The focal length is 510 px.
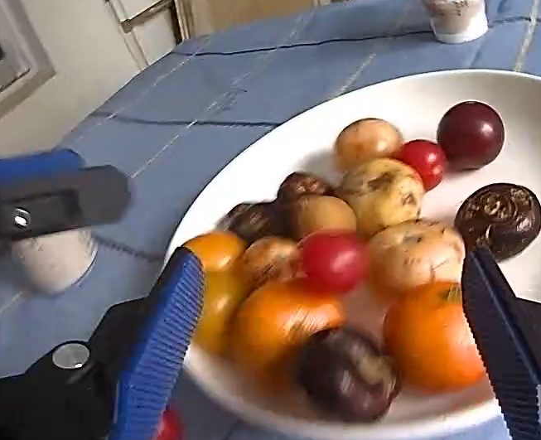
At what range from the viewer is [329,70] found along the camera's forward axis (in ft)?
1.61

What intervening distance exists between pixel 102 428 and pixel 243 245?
19.2 centimetres

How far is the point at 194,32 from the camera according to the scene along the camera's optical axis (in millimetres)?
1599

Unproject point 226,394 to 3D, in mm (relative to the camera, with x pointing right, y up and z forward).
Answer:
(-19, -70, 197)

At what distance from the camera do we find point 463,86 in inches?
12.25

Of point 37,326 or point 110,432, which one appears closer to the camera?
point 110,432

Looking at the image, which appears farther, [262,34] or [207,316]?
[262,34]

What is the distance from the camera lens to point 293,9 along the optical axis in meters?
1.36

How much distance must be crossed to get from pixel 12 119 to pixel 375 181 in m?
1.36

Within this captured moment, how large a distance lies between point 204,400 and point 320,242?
10.9 centimetres

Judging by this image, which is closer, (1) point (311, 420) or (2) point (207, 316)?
(1) point (311, 420)

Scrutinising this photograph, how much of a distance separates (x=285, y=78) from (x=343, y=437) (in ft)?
1.36

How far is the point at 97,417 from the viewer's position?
0.08 meters

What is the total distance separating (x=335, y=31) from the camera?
1.845 feet

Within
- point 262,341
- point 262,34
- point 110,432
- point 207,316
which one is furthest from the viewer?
point 262,34

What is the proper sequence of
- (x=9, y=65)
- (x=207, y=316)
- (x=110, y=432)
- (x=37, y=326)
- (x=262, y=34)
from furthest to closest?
1. (x=9, y=65)
2. (x=262, y=34)
3. (x=37, y=326)
4. (x=207, y=316)
5. (x=110, y=432)

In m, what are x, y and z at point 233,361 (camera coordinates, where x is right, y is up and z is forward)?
(-0.018, -0.065, 0.228)

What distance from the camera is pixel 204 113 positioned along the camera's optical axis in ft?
1.74

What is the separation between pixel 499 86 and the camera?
0.959 feet

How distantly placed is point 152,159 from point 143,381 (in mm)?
421

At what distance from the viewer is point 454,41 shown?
430mm

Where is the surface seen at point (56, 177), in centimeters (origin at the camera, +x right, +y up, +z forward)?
(-6.7, 1.1, 14.9)

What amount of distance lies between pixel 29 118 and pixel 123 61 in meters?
0.38
